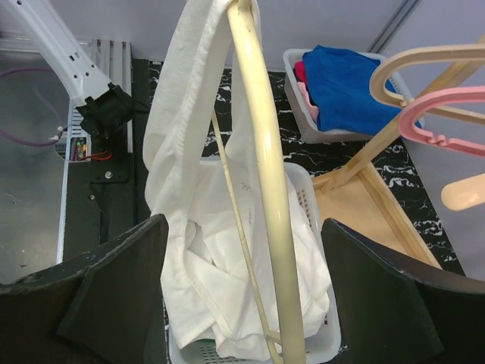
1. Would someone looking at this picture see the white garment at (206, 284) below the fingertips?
Yes.
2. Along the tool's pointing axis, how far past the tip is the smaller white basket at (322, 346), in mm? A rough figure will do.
23 millimetres.
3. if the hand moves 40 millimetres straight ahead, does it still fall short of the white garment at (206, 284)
Yes.
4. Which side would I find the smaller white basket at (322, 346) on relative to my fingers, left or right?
Right.
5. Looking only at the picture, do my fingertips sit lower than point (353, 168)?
Yes.
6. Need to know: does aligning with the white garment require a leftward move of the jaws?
Yes.
